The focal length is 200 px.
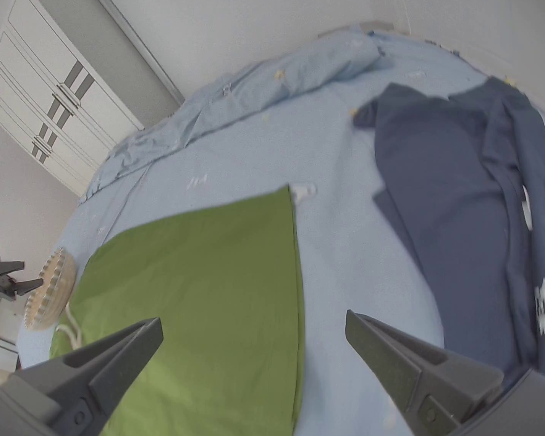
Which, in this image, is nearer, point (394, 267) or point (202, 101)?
point (394, 267)

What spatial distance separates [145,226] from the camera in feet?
1.132

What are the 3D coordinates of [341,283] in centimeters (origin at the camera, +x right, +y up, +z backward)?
(6.5, -6.0, -17.6)

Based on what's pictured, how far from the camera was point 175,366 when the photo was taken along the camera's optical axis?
14.6 cm

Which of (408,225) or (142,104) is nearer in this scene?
(408,225)

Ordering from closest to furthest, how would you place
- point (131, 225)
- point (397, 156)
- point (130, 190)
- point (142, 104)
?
point (397, 156), point (131, 225), point (130, 190), point (142, 104)

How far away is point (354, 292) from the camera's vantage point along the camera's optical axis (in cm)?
16.6

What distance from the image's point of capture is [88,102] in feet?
2.810

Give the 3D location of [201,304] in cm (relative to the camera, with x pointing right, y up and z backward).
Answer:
(-7.6, -9.5, -19.6)

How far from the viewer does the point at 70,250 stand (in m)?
0.535

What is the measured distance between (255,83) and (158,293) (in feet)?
1.818

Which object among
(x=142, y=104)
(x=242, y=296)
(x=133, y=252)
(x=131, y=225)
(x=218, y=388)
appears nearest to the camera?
(x=218, y=388)

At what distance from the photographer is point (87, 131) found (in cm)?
102.6

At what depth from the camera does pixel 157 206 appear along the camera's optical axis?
0.395m

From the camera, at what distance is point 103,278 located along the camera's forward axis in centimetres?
28.0

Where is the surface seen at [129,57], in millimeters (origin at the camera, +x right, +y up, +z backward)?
(-978, 1166, -943)

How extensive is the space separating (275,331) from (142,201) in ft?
1.543

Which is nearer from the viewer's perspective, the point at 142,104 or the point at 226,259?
the point at 226,259

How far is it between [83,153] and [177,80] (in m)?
1.013

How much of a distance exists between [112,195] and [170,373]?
0.740m

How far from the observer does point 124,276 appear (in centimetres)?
26.8

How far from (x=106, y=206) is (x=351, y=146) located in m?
0.790

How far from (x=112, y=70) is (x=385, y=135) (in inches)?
60.32
